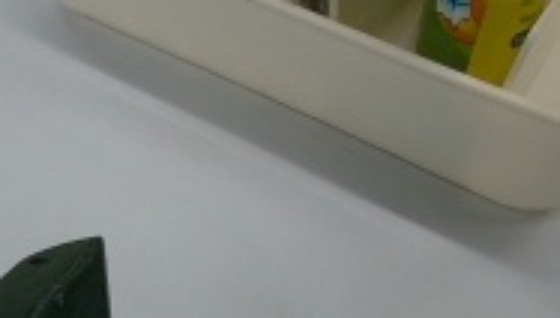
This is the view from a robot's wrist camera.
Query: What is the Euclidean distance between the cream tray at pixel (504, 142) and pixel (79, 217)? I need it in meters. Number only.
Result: 0.126
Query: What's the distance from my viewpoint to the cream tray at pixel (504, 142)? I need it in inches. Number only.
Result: 6.7
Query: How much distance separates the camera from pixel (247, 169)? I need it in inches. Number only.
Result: 8.3
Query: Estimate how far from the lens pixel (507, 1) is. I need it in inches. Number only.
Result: 6.3
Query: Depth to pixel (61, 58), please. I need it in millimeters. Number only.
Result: 247
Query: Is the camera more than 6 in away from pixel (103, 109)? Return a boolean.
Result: true
